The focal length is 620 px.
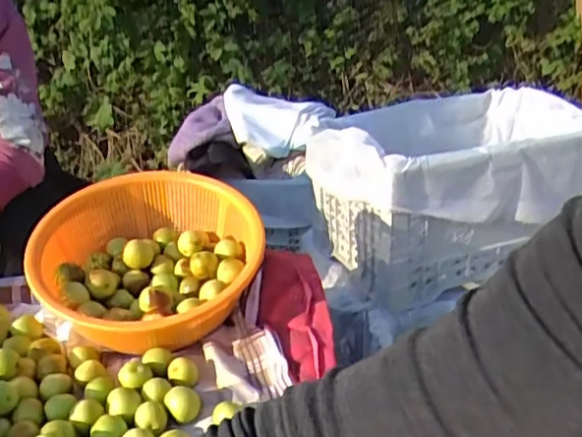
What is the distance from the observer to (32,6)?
1.991 metres

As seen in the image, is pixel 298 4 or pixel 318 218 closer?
pixel 318 218

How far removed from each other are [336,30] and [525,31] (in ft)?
2.188

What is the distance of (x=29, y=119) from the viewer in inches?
33.55

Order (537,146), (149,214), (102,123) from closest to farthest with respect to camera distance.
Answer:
(149,214), (537,146), (102,123)

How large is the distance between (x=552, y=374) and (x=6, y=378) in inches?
21.04

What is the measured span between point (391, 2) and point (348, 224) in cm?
142.6

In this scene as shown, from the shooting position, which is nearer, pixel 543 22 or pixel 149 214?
pixel 149 214

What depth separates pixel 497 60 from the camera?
7.366ft

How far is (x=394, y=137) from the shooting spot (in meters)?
1.146

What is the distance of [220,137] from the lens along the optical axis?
1.574 m

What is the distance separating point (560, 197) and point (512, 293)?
80.0 cm

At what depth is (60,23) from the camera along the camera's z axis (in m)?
2.030

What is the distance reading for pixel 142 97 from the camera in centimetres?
214.7

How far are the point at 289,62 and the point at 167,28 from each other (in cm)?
42.1

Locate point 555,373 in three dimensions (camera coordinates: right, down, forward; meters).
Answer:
(0.097, 0.057, 0.235)

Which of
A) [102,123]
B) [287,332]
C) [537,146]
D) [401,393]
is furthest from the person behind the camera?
[102,123]

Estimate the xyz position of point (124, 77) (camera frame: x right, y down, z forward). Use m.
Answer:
(-0.557, -0.471, 2.054)

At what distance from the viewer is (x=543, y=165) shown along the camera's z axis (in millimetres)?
973

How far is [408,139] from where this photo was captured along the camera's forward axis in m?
1.158

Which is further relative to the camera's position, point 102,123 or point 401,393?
point 102,123

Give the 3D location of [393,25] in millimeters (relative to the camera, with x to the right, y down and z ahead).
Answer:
(359, -677, 2209)

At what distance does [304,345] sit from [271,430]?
0.362 m
